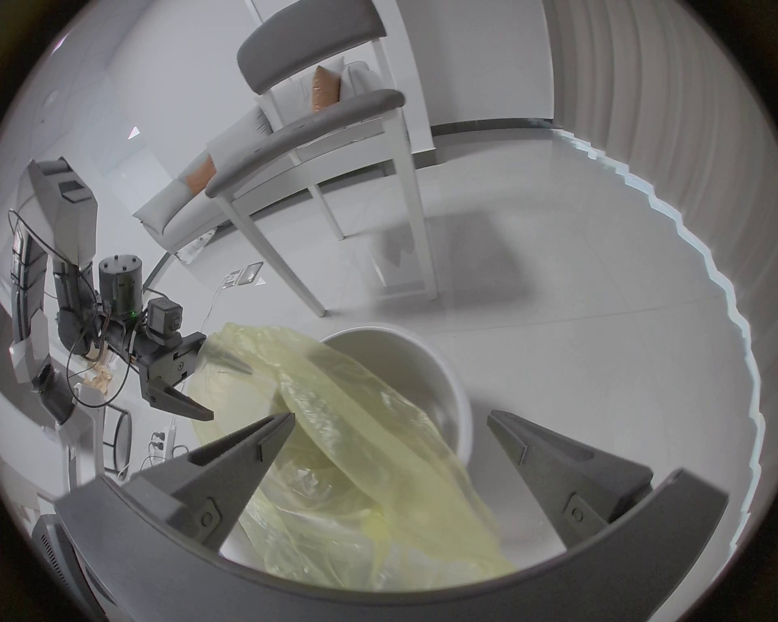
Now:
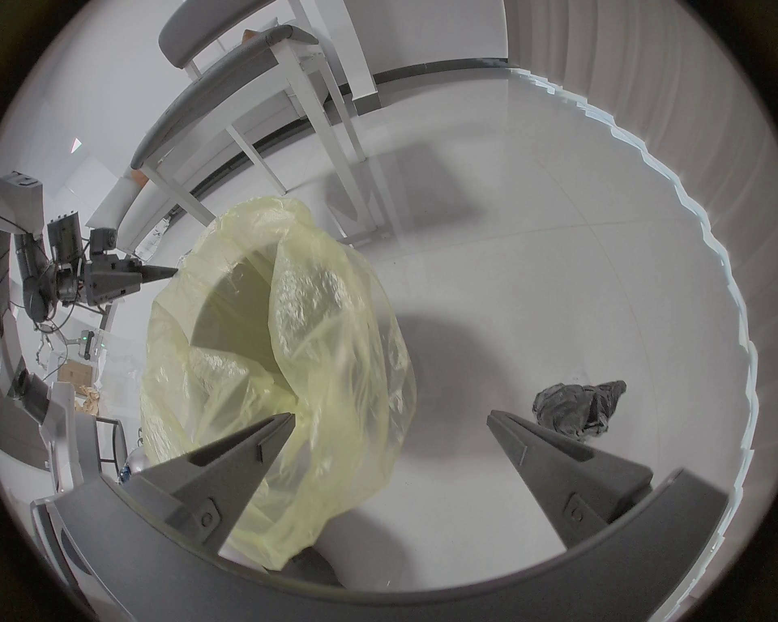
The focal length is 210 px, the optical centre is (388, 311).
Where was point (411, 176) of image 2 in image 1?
[470, 246]
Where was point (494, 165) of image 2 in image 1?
[547, 243]
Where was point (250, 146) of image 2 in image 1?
[315, 185]
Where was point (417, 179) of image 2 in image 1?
[475, 251]
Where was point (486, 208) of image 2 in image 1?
[540, 290]
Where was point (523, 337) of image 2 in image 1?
[563, 419]
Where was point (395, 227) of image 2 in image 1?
[455, 299]
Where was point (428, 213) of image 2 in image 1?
[486, 288]
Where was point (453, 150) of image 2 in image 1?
[509, 222]
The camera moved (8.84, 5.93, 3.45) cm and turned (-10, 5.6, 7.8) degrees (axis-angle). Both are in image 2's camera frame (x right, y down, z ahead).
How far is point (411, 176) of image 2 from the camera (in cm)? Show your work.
Same point in image 1: (470, 246)
Lens distortion: too large to triangulate
Depth by eye ≈ 54.0 cm
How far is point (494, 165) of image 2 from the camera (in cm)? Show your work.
Same point in image 1: (547, 243)
Lens distortion: too large to triangulate
Depth by eye ≈ 48.4 cm
